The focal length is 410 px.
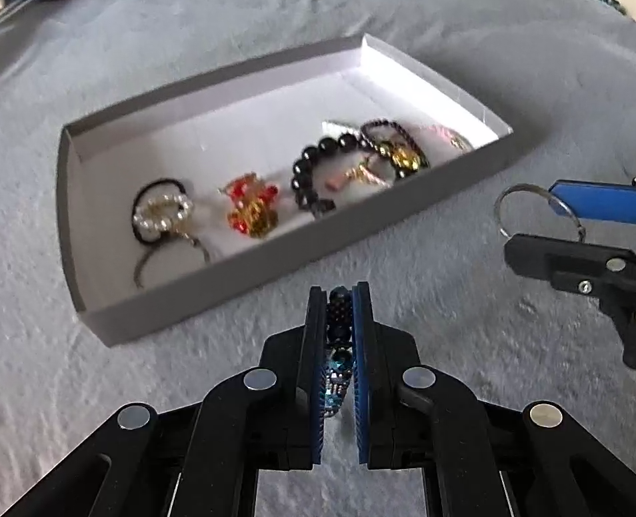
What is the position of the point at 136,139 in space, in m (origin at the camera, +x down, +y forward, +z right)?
(-0.095, 0.311, -0.154)

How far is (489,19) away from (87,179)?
1.880 ft

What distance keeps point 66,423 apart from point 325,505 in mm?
134

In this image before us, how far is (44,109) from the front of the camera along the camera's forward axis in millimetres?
354

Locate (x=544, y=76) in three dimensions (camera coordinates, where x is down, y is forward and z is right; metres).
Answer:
(-0.203, 0.386, 0.261)

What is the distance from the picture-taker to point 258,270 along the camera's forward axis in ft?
0.70

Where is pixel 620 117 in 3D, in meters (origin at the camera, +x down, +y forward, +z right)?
(-0.141, 0.336, 0.327)

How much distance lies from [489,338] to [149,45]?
0.49 metres

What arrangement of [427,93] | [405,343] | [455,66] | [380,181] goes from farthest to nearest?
[455,66]
[427,93]
[380,181]
[405,343]

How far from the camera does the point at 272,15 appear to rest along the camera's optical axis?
18.81 inches

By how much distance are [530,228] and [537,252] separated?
0.12m

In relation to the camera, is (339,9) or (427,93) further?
(339,9)

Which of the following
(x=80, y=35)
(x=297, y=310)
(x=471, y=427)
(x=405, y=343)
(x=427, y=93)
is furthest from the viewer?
(x=80, y=35)

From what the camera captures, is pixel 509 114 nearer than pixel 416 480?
No

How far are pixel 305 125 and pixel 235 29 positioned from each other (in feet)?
0.80

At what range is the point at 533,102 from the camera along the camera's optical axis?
346 mm

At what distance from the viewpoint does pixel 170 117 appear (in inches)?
12.43

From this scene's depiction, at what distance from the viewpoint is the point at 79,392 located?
0.602 feet

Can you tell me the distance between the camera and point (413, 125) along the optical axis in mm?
313

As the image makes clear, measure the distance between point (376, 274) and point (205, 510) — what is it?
0.19 meters

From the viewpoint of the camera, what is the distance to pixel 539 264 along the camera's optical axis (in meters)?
0.14

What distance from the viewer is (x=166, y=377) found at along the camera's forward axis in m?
0.19

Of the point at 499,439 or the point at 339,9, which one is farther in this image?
the point at 339,9
